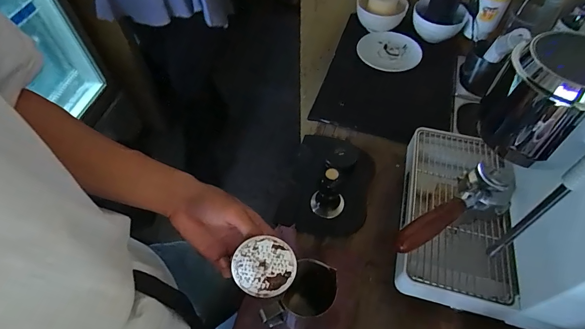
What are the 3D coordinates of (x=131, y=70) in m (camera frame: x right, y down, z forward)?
(-0.660, -0.387, 1.389)

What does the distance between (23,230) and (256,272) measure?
20.2cm

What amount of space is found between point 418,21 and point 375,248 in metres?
0.620

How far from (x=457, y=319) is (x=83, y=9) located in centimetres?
143.6

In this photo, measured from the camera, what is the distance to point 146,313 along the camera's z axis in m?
0.323

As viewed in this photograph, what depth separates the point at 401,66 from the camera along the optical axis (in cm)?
80.0

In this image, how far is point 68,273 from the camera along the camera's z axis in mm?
241

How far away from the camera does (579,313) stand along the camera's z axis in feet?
1.231

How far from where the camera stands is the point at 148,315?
325mm

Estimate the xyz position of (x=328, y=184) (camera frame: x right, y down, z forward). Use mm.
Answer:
(55, 30, 514)

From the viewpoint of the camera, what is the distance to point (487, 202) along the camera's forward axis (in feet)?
1.604

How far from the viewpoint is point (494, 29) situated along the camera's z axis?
0.809 m

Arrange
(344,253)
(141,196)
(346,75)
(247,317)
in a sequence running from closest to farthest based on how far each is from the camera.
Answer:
(141,196)
(247,317)
(344,253)
(346,75)

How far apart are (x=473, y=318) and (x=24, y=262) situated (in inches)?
20.52

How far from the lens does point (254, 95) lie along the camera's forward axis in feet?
5.191

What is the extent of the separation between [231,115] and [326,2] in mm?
763

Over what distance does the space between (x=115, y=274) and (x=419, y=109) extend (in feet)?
3.148

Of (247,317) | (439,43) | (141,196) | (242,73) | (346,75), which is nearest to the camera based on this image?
(141,196)

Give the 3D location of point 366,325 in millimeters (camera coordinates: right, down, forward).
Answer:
(104, 227, 477)

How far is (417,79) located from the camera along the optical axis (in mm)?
990

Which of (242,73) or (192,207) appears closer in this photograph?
(192,207)

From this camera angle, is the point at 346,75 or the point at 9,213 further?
the point at 346,75

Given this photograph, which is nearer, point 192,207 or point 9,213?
point 9,213
